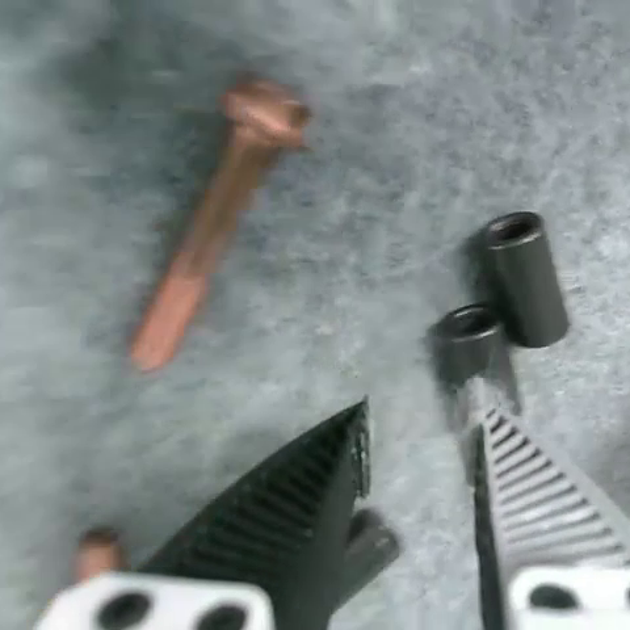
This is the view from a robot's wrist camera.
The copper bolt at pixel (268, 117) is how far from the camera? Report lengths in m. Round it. 0.12m
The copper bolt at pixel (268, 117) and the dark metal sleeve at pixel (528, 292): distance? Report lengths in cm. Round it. 8cm
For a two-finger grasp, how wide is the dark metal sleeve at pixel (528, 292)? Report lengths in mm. 16mm
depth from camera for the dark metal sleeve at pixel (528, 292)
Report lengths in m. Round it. 0.15m
